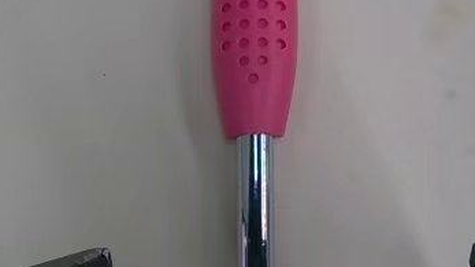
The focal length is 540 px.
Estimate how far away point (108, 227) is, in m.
0.140
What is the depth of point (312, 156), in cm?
14.1
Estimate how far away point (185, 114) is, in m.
0.142
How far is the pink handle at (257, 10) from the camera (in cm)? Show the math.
Actual size ≈ 2.1 cm
Edges: (214, 10), (296, 10)
Apparent size = 296 - 214 = 82 px
Depth = focal length · actual size / apparent size = 540 · 2.1 / 82 = 13.8 cm
